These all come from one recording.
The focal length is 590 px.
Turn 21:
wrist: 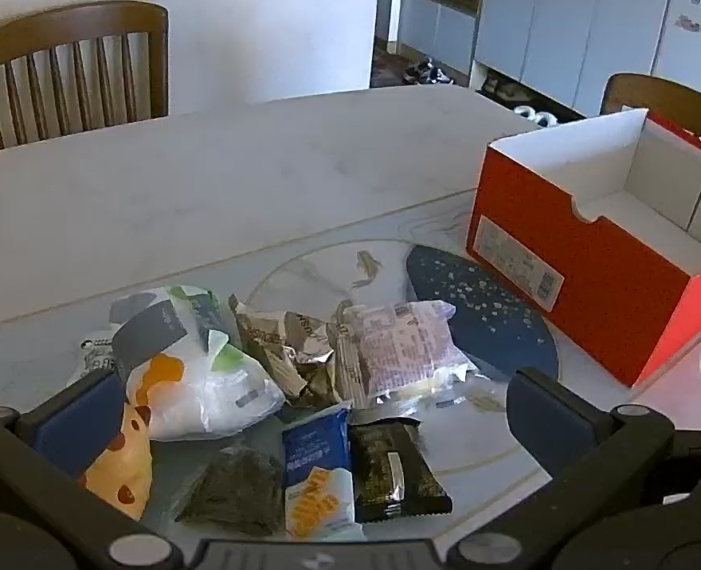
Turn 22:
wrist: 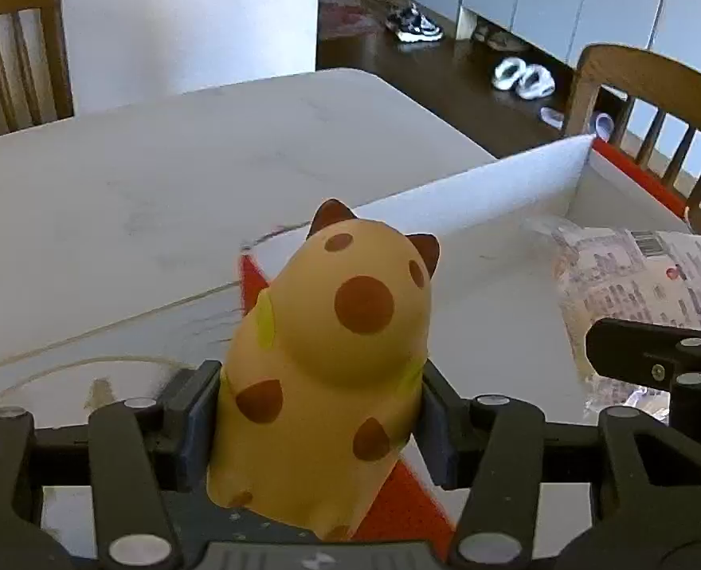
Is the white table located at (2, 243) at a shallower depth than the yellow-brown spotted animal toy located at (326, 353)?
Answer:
no
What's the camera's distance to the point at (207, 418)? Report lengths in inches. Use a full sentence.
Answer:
In camera coordinates, the point at (207, 418) has a depth of 4.7 in.
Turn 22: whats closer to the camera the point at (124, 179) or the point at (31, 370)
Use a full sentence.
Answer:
Depth-wise, of the point at (124, 179) and the point at (31, 370), the nearer is the point at (31, 370).
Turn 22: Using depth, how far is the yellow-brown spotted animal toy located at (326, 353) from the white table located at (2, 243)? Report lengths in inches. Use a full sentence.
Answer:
Going straight from the yellow-brown spotted animal toy located at (326, 353) to the white table located at (2, 243) covers 16.3 in.
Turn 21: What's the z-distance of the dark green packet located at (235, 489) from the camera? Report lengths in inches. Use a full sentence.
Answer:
The depth at the dark green packet located at (235, 489) is 12.2 in.
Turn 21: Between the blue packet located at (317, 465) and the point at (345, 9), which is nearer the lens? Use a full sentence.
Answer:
Looking at the point at (345, 9) and the blue packet located at (317, 465), the camera sits closer to the blue packet located at (317, 465).
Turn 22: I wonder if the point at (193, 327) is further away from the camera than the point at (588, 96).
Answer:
no
